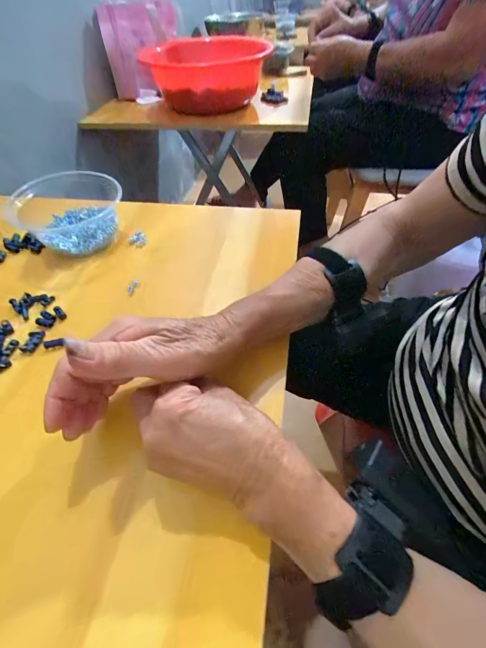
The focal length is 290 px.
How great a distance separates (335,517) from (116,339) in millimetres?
173

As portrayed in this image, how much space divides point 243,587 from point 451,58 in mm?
925

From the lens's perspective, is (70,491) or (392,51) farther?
(392,51)

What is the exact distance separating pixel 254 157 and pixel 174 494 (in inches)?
48.91

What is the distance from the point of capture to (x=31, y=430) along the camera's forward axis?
251mm

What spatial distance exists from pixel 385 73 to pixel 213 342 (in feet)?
2.71

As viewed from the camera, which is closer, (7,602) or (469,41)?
(7,602)

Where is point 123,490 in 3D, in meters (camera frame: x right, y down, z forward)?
(-0.089, 0.124, 0.213)

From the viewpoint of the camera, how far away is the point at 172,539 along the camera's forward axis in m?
0.19

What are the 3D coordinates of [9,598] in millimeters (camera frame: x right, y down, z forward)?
(-147, 172, 177)

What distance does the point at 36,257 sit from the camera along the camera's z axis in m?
0.40

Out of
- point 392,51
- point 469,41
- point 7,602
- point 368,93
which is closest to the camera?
point 7,602

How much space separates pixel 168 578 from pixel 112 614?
0.04 m

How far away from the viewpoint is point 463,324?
0.805ft

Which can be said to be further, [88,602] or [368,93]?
[368,93]

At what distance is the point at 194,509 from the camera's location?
20.4 cm

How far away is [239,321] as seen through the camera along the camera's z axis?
0.23m

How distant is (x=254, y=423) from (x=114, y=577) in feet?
0.44

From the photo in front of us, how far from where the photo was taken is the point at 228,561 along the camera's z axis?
187 millimetres

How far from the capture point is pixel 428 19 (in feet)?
1.97

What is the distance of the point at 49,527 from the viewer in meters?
0.20

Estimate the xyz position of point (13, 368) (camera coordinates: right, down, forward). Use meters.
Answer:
(-0.227, 0.044, 0.283)

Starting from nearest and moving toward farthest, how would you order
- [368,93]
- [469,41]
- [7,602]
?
[7,602], [469,41], [368,93]
